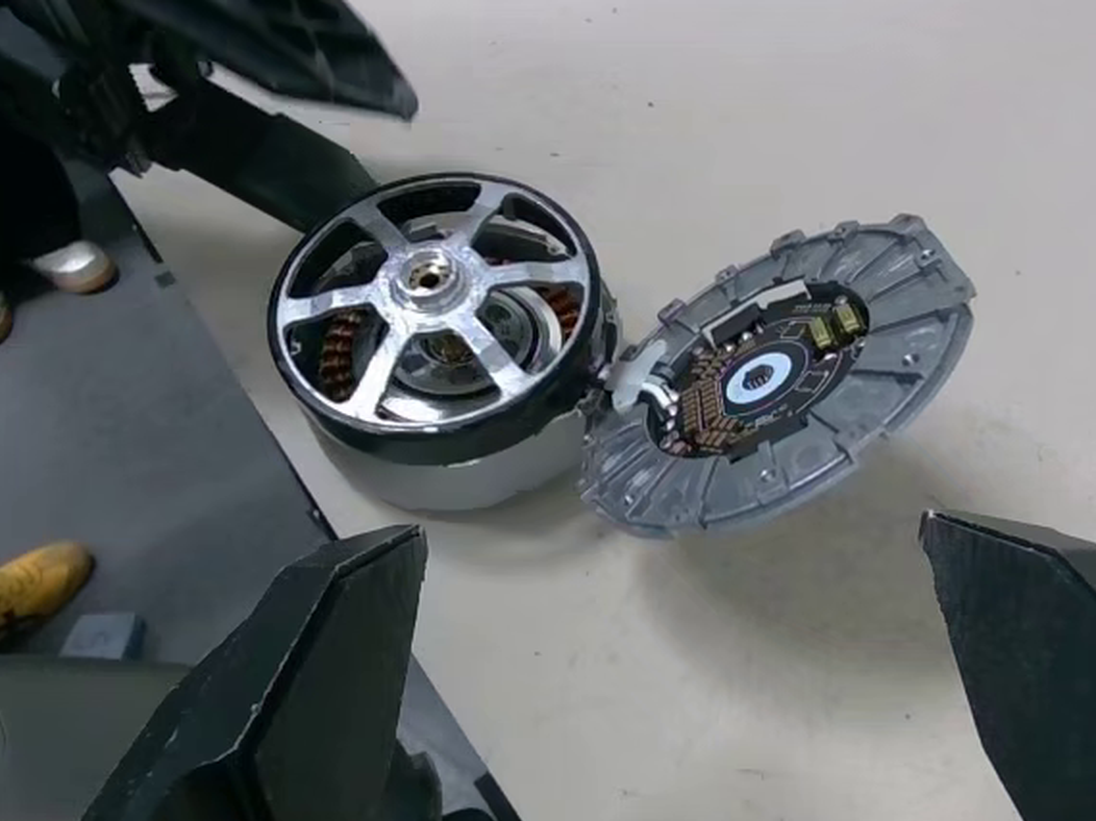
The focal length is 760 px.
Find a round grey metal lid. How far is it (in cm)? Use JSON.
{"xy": [816, 347], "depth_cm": 15.8}
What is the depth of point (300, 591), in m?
0.073
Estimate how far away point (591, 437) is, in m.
0.179
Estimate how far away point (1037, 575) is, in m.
0.078
